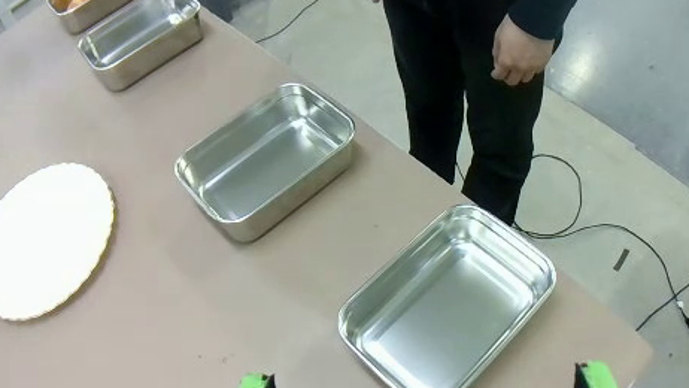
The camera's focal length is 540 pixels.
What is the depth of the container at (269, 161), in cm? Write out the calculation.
True size ≈ 19.1 cm
Edge pixels: (203, 209), (337, 106)
Apparent size = √((337 - 203)² + (209 - 106)²) = 169 px
Distance from the camera = focal length · true size / apparent size = 540 · 19.1 / 169 = 61.0 cm
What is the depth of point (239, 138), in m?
0.607
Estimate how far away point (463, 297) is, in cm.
52.6
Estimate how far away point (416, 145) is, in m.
1.395
